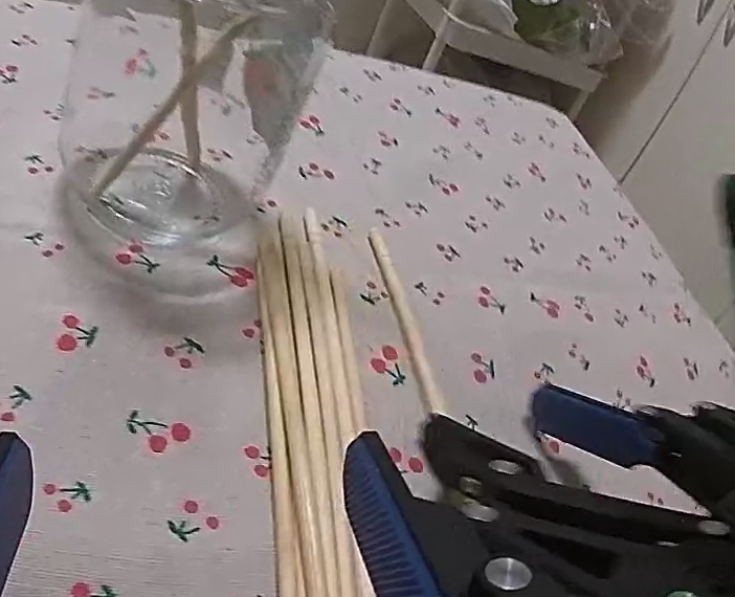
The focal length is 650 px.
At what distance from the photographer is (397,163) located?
340 millimetres

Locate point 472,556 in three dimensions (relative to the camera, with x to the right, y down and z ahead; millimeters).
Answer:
(17, 37, 89)

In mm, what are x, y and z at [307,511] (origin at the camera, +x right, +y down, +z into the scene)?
(-15, 62, 182)

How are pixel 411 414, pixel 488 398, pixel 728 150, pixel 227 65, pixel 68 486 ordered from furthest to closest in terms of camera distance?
pixel 728 150 > pixel 488 398 > pixel 411 414 > pixel 227 65 > pixel 68 486

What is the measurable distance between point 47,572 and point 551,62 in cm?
102.6

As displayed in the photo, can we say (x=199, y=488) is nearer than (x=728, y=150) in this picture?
Yes

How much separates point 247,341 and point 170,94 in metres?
0.087

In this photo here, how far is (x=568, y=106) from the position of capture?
112.9 centimetres

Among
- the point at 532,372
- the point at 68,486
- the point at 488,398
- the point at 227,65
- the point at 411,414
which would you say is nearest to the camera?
the point at 68,486

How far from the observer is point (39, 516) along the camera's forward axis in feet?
0.469

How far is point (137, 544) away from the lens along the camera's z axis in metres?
0.152

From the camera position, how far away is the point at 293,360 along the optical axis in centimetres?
22.0

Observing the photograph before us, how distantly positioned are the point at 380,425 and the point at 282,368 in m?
0.039

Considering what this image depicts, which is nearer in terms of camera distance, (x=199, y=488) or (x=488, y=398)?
(x=199, y=488)

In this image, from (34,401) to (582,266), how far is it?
0.290 meters

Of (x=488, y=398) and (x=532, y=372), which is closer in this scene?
(x=488, y=398)

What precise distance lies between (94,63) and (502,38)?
2.822 ft

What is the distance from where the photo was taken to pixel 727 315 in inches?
34.21

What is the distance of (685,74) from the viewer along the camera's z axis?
94.5 centimetres

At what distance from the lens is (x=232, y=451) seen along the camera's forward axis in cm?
18.5

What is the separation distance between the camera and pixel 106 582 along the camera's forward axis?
0.462 feet

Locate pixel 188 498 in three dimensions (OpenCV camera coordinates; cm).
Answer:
(-4.7, 5.6, 16.8)

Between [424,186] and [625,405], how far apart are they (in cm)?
15.0
